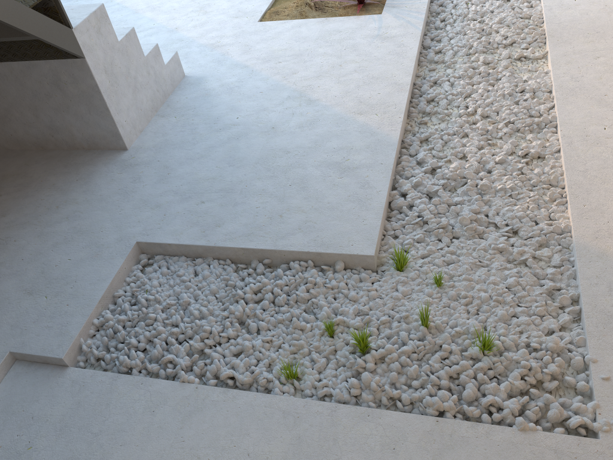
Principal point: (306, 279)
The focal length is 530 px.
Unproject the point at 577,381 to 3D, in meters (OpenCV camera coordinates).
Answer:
(0.97, 0.37, 1.90)

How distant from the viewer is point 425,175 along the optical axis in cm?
275

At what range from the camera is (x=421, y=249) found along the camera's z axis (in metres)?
2.41

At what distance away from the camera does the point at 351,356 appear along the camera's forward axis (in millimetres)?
2076

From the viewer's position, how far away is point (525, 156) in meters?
2.81

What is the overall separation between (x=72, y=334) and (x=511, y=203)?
2.09 metres

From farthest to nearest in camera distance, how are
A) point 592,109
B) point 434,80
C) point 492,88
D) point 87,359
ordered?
point 434,80 > point 492,88 > point 592,109 > point 87,359

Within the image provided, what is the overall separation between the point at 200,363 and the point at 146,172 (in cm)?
142

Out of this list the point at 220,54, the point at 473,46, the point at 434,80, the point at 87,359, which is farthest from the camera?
the point at 220,54

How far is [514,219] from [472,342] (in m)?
0.73

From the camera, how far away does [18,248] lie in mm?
2745

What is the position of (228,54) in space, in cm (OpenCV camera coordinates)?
(-58, -170, 399)

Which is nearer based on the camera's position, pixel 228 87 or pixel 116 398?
pixel 116 398

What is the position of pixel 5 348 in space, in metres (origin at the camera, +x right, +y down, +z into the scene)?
(-1.30, 0.29, 2.28)

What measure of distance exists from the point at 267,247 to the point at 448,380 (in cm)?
102

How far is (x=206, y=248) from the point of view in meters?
2.55

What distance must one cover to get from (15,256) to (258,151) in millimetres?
1401

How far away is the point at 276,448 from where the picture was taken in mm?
1842

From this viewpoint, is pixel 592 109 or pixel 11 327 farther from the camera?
pixel 592 109

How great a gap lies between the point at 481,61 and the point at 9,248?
3096mm

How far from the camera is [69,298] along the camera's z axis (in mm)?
2430

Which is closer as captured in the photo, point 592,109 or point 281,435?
point 281,435

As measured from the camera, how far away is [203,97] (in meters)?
3.58
